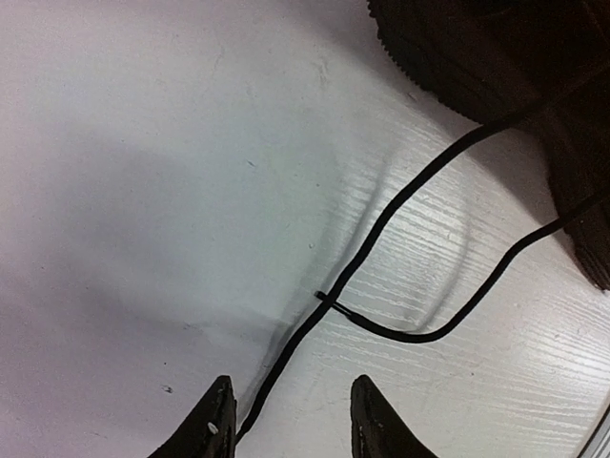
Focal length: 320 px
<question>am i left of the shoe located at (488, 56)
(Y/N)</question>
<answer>Y</answer>
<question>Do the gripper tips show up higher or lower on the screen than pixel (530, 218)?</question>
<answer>The gripper tips are lower in the shot.</answer>
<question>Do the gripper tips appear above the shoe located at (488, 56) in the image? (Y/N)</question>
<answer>N.</answer>
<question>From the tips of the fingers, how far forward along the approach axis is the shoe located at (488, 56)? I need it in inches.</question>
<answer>Roughly 1.7 inches ahead of the tips.</answer>
